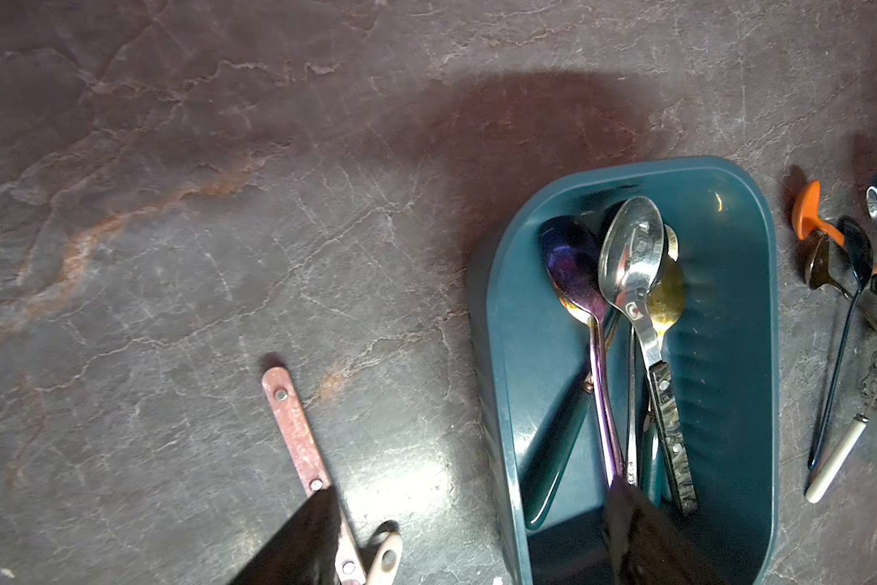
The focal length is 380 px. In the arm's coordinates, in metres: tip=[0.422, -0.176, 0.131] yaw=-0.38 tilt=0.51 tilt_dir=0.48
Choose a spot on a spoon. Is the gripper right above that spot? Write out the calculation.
Spoon: pixel (566, 241)
Going straight down, the gripper lands at: (401, 372)
Offset right in the picture: about 0.094 m
Offset up in the picture: about 0.066 m
Picture right, in the arm's axes = (cos(yaw), sin(yaw)) = (cos(-0.38), sin(-0.38)) = (0.929, -0.371)
Picture up, in the arm's axes = (-sin(yaw), cos(yaw)) = (0.371, 0.929)
Move = offset right * picture right + offset up * picture up = 0.094 * (0.929, -0.371) + 0.066 * (0.371, 0.929) = (0.112, 0.026) m
Target = tip + move = (0.422, -0.176) + (0.112, 0.026) = (0.534, -0.150) m
Length of the move = sqrt(0.112^2 + 0.026^2) = 0.115 m
Lined up (within 0.02 m)? 0.115 >= 0.02, so no
